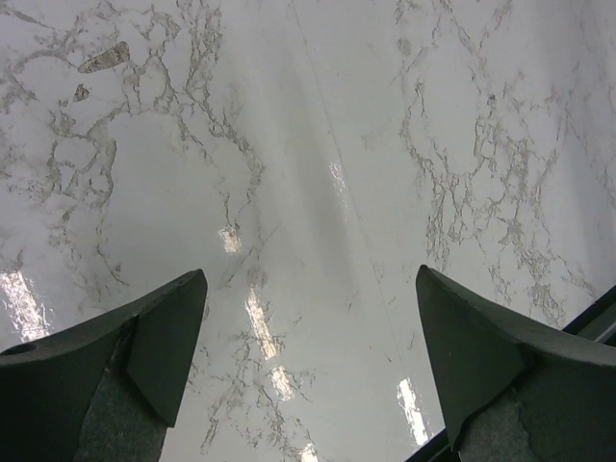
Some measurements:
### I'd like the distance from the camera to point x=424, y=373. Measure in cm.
27.7

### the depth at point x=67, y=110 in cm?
17.5

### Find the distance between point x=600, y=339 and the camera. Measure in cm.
39.0

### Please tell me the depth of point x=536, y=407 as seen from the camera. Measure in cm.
7.0

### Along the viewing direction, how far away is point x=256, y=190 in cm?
21.8

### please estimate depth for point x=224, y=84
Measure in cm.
21.0

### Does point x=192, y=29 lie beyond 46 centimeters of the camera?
No.

